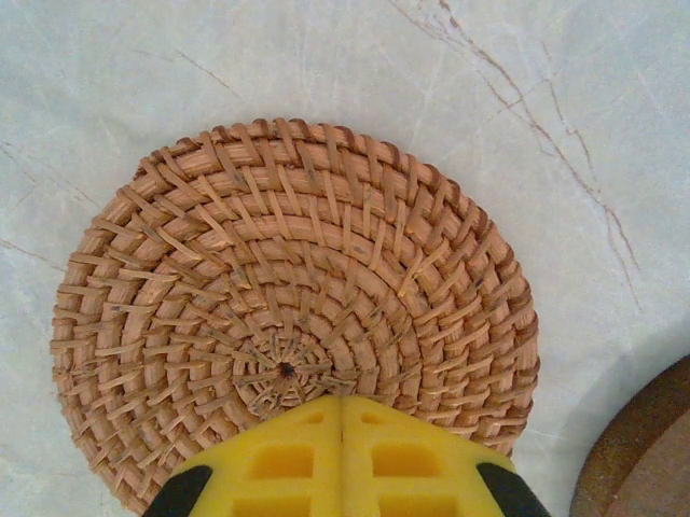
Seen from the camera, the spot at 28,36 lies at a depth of 8.3cm.
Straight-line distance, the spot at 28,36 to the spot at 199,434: 9.0cm.
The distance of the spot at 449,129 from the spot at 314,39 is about 3.2cm.
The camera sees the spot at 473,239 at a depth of 8.6cm.
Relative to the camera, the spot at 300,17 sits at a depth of 8.2cm.
